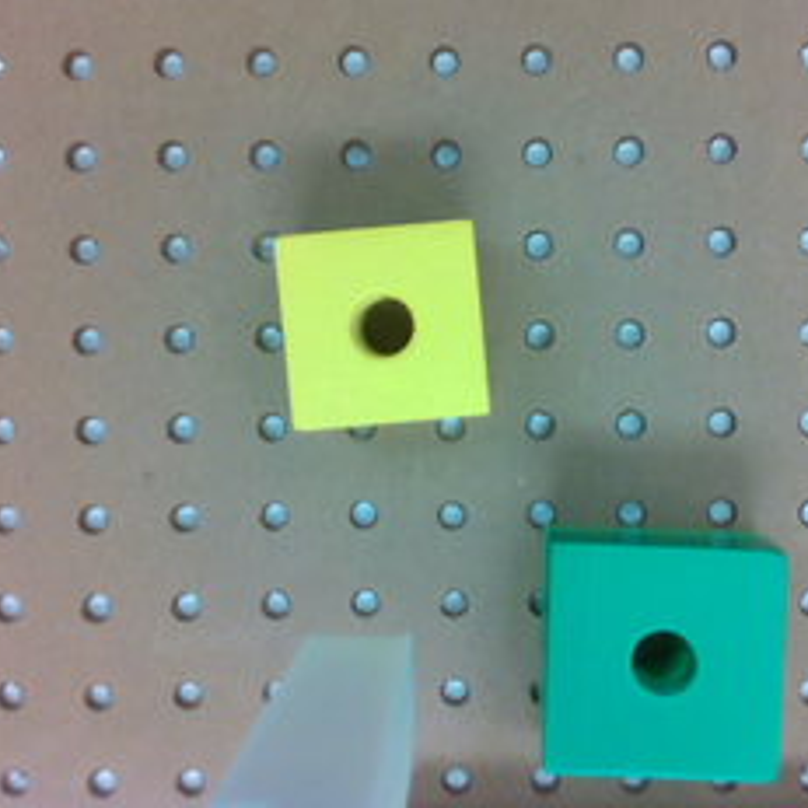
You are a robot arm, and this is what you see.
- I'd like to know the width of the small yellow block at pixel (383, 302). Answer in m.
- 0.049 m
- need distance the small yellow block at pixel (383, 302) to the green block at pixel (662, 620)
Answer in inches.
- 4.3 in
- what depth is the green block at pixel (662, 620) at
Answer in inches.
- 10.7 in
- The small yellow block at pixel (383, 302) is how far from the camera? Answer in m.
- 0.286 m
